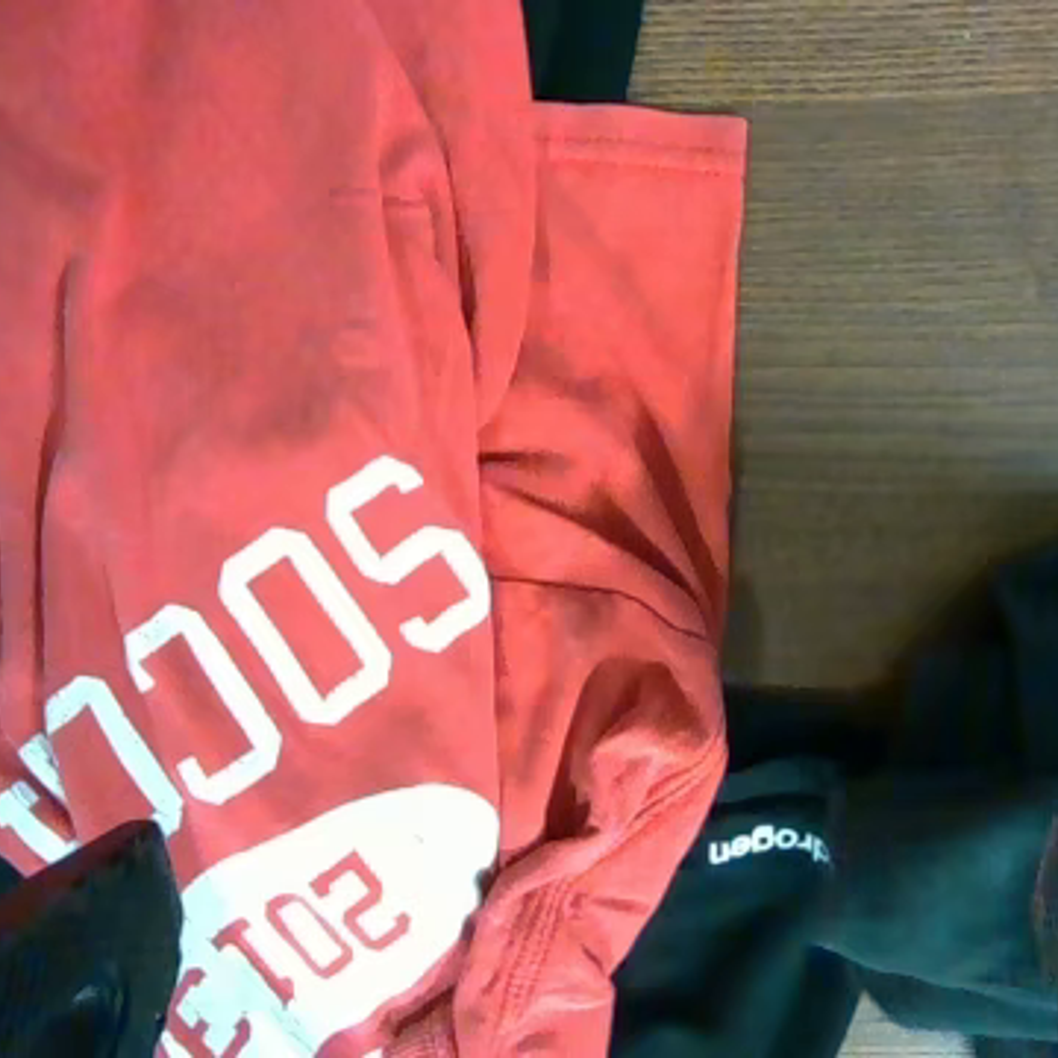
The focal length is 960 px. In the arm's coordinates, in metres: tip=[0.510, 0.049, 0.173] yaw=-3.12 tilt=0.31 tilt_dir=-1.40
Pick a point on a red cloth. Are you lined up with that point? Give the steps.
Red cloth: at (221, 318)
Spot straight below the gripper: (639, 564)
Offset right in the picture ≈ -0.104 m
Offset up in the picture ≈ 0.064 m
Picture right, in the arm's axes = (cos(yaw), sin(yaw)) = (cos(-3.12), sin(-3.12)) = (-1.000, -0.022)
Picture up, in the arm's axes = (-sin(yaw), cos(yaw)) = (0.022, -1.000)
Move = offset right × picture right + offset up × picture up = -0.104 × (-1.000, -0.022) + 0.064 × (0.022, -1.000) = (0.105, -0.062) m
New position = tip + move = (0.510, 0.049) + (0.105, -0.062) = (0.615, -0.013) m
Distance to move = √(0.105² + (-0.062)²) = 0.122 m
Lined up (within 0.02 m)? 0.122 ≥ 0.02, so no
